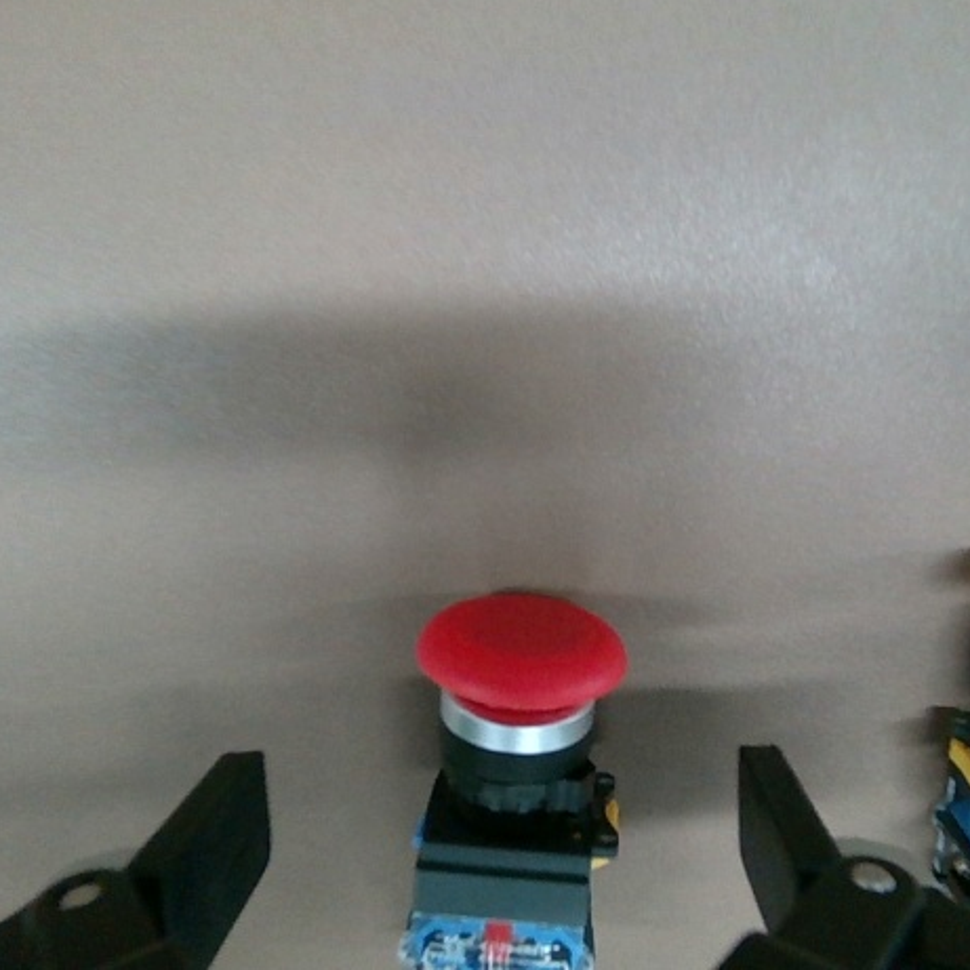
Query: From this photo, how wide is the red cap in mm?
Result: 38
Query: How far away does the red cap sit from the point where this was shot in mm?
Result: 146
